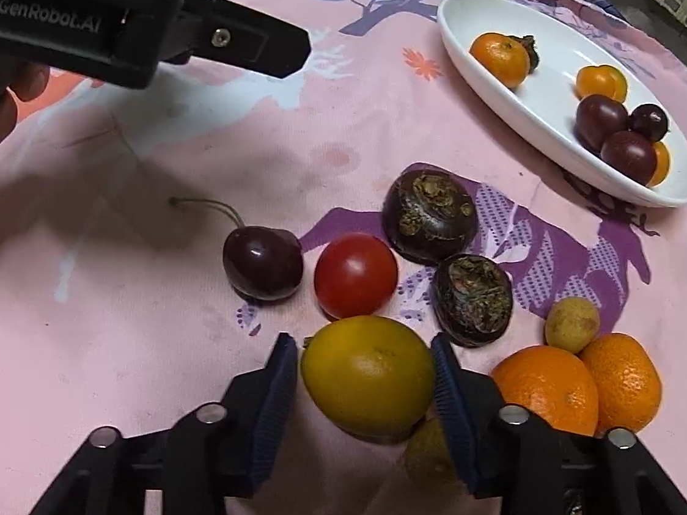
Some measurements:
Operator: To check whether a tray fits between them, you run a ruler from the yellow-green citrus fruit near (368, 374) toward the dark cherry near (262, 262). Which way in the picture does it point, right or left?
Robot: left
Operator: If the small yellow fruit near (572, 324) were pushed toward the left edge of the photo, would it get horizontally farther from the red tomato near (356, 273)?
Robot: no
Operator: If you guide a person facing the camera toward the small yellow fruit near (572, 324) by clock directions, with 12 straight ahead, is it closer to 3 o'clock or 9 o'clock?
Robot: 9 o'clock
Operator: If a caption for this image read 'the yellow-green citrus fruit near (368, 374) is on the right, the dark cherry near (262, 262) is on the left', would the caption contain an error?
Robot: no
